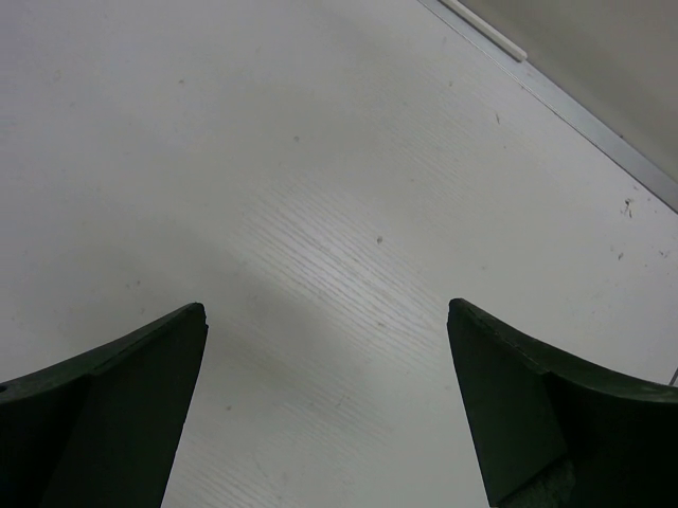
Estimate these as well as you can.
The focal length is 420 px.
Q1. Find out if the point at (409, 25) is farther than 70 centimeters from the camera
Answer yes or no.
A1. no

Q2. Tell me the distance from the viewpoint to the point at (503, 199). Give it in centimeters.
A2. 32.5 centimeters

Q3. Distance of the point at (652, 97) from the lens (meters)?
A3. 0.326 meters

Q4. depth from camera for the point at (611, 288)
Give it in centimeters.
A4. 33.7 centimeters

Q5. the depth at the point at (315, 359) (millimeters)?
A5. 290 millimeters

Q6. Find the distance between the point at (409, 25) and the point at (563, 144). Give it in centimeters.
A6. 15.5 centimeters

